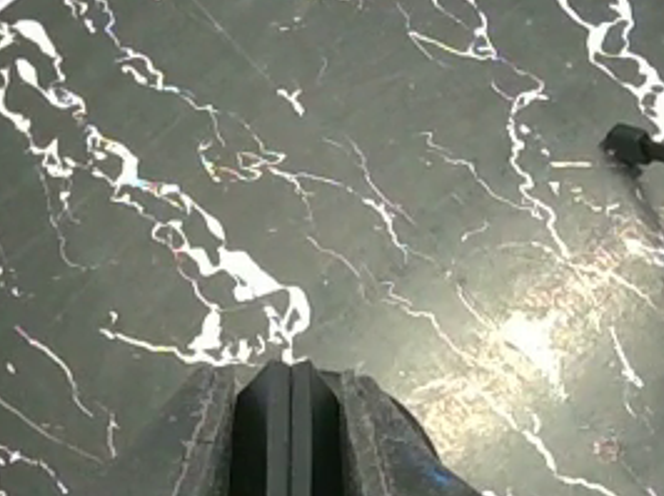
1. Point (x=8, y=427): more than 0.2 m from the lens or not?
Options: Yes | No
Yes
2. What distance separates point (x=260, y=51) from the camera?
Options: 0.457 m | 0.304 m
0.457 m
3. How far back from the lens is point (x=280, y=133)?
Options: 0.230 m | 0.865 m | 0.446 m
0.446 m
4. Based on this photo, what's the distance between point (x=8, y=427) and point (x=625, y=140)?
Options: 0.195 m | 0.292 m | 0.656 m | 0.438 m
0.292 m
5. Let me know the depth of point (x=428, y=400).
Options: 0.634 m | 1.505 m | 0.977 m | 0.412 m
0.412 m
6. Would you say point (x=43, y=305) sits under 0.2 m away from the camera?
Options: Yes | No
No
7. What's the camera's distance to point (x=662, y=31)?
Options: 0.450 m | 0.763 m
0.450 m
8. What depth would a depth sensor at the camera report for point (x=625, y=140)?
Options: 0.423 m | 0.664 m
0.423 m
